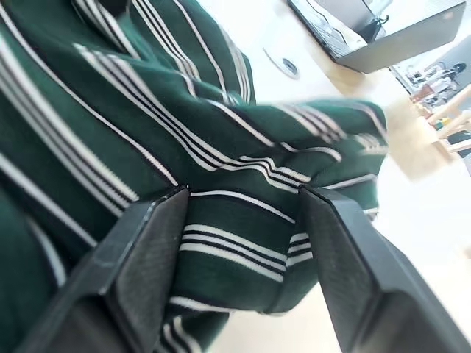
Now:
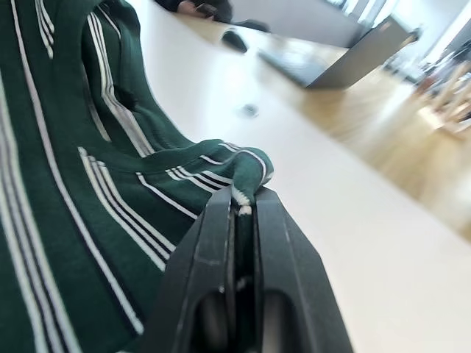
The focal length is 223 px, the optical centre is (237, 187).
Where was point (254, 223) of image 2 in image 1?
on the gripper
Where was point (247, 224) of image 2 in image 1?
on the gripper
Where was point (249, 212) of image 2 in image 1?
moved
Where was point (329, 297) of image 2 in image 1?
on the gripper
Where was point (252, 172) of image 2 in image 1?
moved
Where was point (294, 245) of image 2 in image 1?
on the gripper
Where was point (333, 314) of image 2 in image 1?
on the gripper
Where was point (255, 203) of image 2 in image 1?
on the gripper
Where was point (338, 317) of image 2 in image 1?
on the gripper
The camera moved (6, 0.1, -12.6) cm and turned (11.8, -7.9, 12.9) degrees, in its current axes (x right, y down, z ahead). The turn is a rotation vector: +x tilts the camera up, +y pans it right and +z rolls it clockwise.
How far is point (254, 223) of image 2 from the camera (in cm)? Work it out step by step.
In image 1: it moves with the camera, so can't triangulate
Depth by eye ~ 7.0 cm
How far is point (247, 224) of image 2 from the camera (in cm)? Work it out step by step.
In image 1: it moves with the camera, so can't triangulate
Depth by eye ~ 7.3 cm
